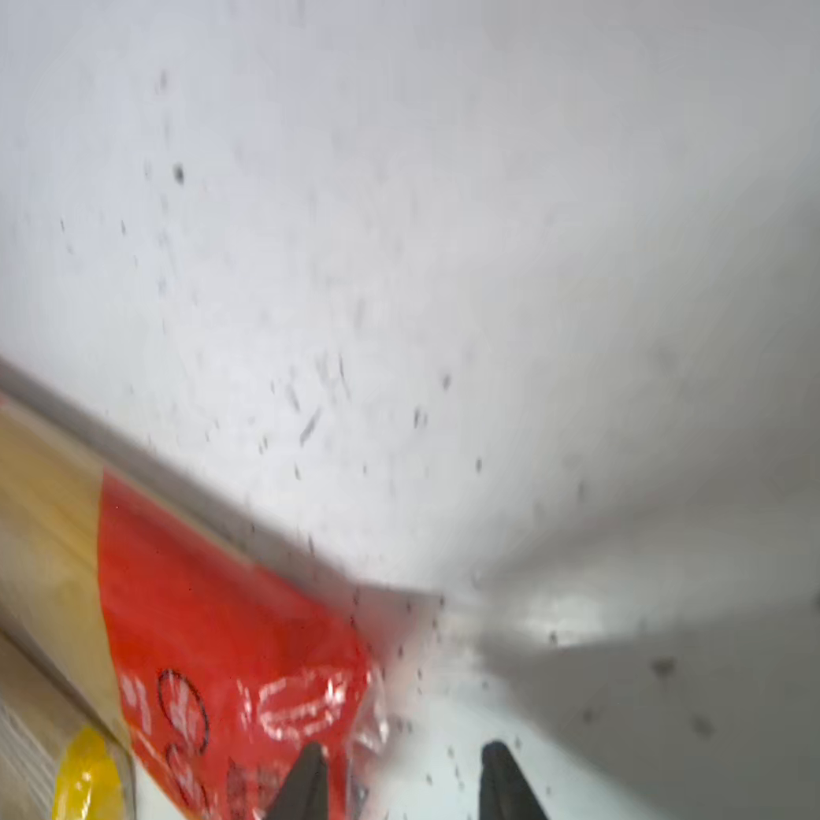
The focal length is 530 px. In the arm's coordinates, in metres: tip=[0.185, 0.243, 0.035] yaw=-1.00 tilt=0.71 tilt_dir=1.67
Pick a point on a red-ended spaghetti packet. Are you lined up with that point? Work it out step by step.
Red-ended spaghetti packet: pixel (220, 671)
Spot straight below the gripper: (467, 701)
Error right in the picture ≈ -0.047 m
Error up in the picture ≈ 0.002 m
Picture right, in the arm's axes = (cos(yaw), sin(yaw)) = (cos(-1.00), sin(-1.00)) = (0.540, -0.841)
Picture up, in the arm's axes = (-sin(yaw), cos(yaw)) = (0.841, 0.540)
Move = error right · picture right + error up · picture up = -0.047 · (0.540, -0.841) + 0.002 · (0.841, 0.540) = (-0.024, 0.041) m
New position = tip + move = (0.185, 0.243) + (-0.024, 0.041) = (0.161, 0.284) m
Length of the move = √((-0.024)² + 0.041²) = 0.048 m
Lined up (within 0.02 m)? 0.048 ≥ 0.02, so no
